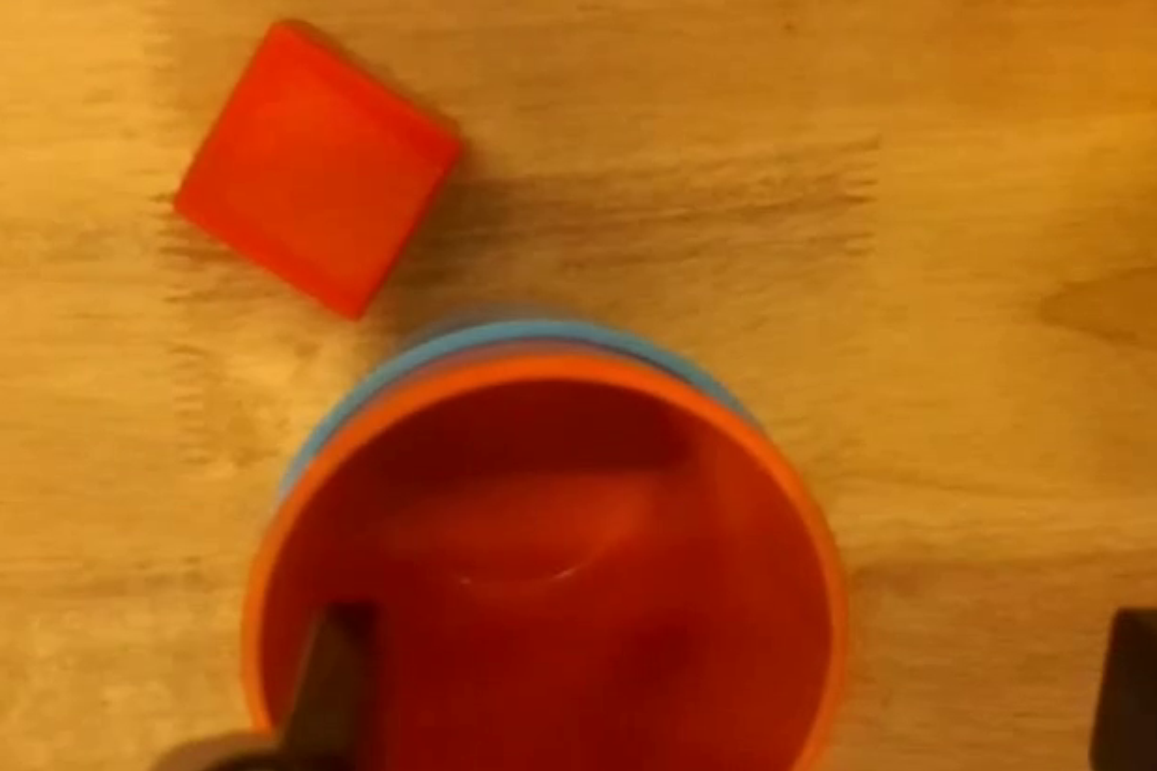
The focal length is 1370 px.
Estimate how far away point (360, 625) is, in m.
0.148
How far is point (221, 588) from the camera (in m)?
0.284
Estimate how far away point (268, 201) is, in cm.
23.2
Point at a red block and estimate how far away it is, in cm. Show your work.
Position in the image: (319, 165)
Endpoints: (223, 111), (413, 227)
Apparent size = √((413 - 223)² + (227 - 111)²) = 223 px
Actual size ≈ 3.7 cm
Depth = focal length · actual size / apparent size = 1370 · 3.7 / 223 = 22.7 cm
